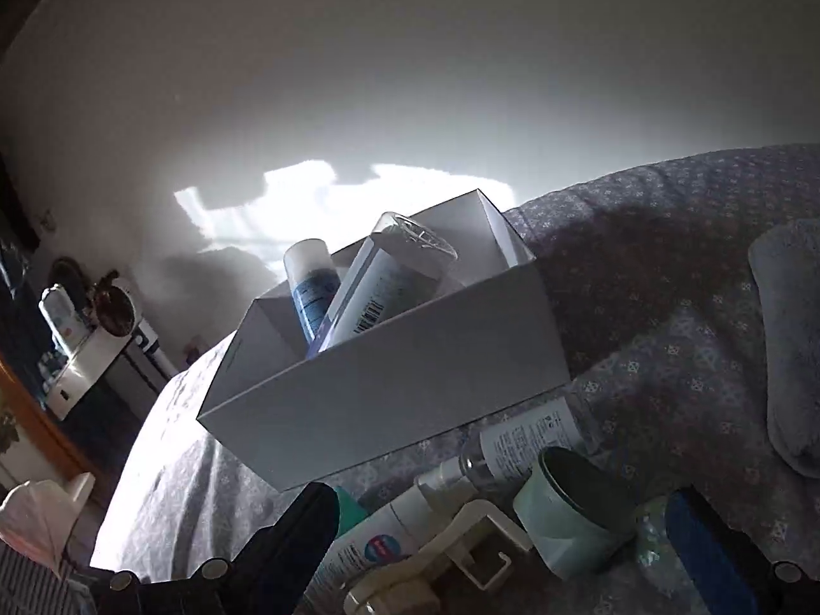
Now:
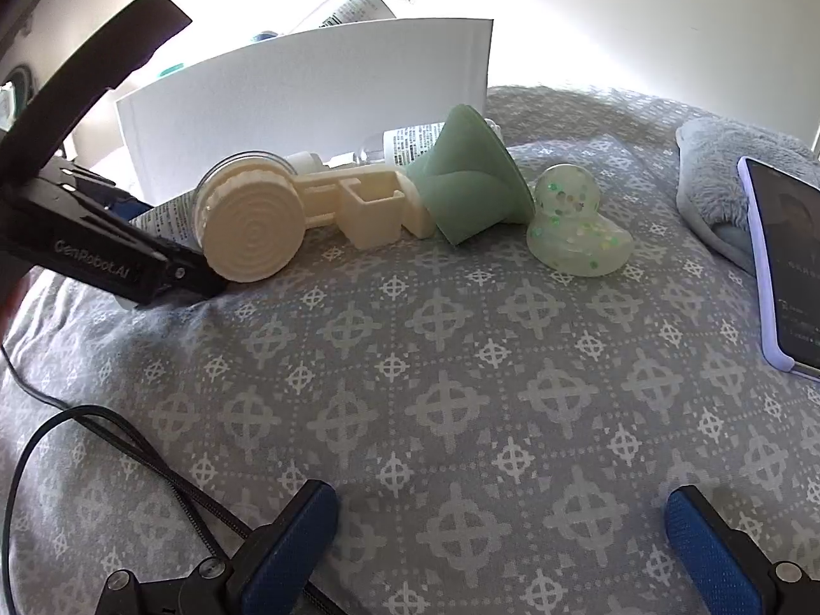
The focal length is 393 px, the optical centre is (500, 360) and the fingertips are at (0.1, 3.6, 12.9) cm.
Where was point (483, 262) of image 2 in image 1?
[605, 586]
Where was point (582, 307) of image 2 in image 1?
out of view
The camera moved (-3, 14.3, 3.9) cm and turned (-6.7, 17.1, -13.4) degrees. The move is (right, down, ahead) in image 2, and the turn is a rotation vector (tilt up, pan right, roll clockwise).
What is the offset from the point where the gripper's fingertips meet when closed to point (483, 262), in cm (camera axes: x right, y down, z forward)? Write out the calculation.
Match in image 1: (605, 586)
Lens distortion: too large to triangulate
Estimated depth: about 16.5 cm
Right of the camera = (x - centre x) * depth / focal length = (483 - 500) * 16.5 / 393 = -0.7 cm
Down from the camera = (y - centre y) * depth / focal length = (262 - 360) * 16.5 / 393 = -4.1 cm
From the fingertips = (right, down, depth) - fingertips = (-0.7, -4.1, 16.5) - (0.1, 3.6, 12.9) = (-0.8, -7.7, 3.6) cm
Between the fingers? no
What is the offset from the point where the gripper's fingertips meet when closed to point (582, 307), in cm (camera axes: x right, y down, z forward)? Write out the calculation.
Match in image 1: out of view, so can't triangulate
Estimated depth: about 15.2 cm
Right of the camera = (x - centre x) * depth / focal length = (582 - 500) * 15.2 / 393 = 3.2 cm
Down from the camera = (y - centre y) * depth / focal length = (307 - 360) * 15.2 / 393 = -2.0 cm
From the fingertips = (right, down, depth) - fingertips = (3.2, -2.0, 15.2) - (0.1, 3.6, 12.9) = (3.1, -5.6, 2.3) cm
Between the fingers? no
